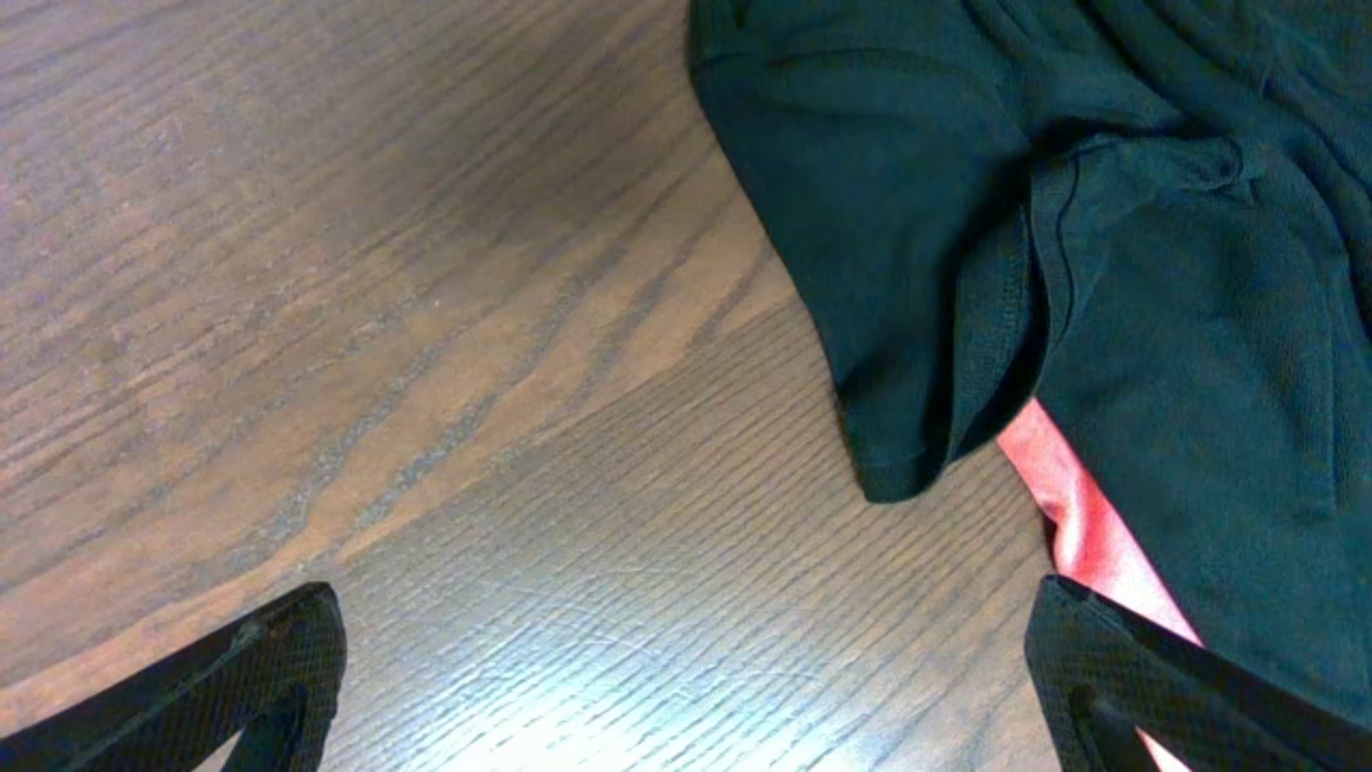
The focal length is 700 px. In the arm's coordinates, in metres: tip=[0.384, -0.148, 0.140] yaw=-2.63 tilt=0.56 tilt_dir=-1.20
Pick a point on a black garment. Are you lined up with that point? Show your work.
Black garment: pixel (1055, 179)
Spot straight below the gripper: (643, 535)
Error right in the picture ≈ 0.137 m
Error up in the picture ≈ 0.121 m
Picture right, in the arm's axes = (cos(yaw), sin(yaw)) = (cos(-2.63), sin(-2.63)) = (-0.872, -0.490)
Picture up, in the arm's axes = (-sin(yaw), cos(yaw)) = (0.490, -0.872)
Move = error right · picture right + error up · picture up = 0.137 · (-0.872, -0.490) + 0.121 · (0.490, -0.872) = (-0.060, -0.173) m
Goal = tip + move = (0.384, -0.148) + (-0.060, -0.173) = (0.324, -0.321) m
Distance to move = √((-0.060)² + (-0.173)²) = 0.183 m
Lined up (within 0.02 m)? 0.183 ≥ 0.02, so no
